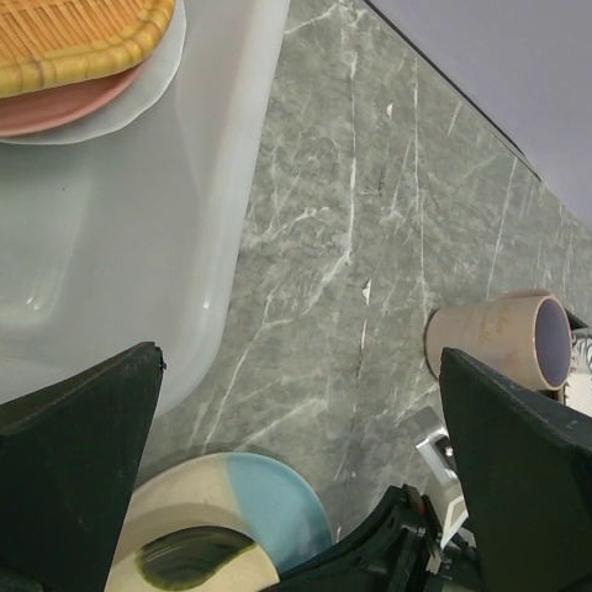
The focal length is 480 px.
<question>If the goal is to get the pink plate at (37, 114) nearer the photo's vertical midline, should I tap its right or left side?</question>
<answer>Left.</answer>
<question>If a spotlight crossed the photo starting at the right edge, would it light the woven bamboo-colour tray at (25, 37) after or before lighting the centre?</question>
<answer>After.</answer>
